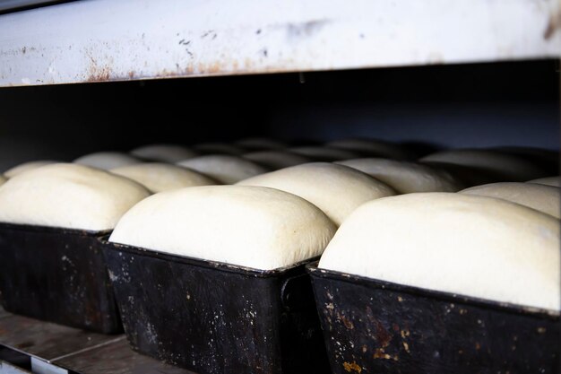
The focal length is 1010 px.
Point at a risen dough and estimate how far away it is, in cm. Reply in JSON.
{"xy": [228, 225], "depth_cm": 93.4}
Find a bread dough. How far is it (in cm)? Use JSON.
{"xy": [453, 247], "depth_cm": 79.9}
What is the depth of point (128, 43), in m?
0.89
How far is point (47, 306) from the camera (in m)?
1.15
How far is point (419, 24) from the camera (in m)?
0.69
